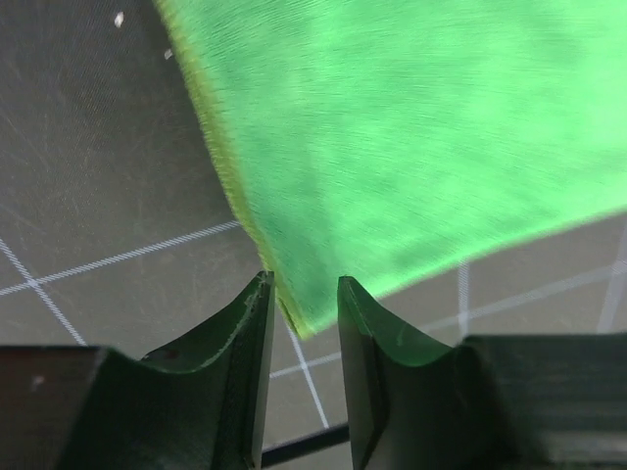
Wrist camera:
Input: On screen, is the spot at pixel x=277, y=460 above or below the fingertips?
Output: Below.
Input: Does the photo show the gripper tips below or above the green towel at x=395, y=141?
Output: Below.
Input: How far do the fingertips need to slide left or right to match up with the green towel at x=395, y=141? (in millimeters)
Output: 35 mm to the right.
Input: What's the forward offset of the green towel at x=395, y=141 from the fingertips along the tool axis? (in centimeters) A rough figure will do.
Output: 4 cm.
